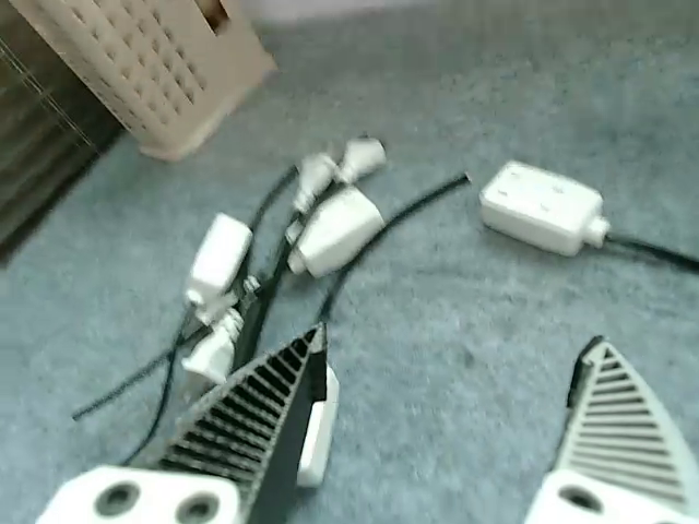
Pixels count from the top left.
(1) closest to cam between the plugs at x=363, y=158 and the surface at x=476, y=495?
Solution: surface at x=476, y=495
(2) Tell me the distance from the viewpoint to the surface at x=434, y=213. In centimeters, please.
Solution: 27.1
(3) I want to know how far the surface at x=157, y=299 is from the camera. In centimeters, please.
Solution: 29.6
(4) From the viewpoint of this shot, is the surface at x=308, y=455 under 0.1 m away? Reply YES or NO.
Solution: NO
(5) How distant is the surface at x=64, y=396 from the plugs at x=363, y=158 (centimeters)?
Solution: 21.6
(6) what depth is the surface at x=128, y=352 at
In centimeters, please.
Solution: 27.6
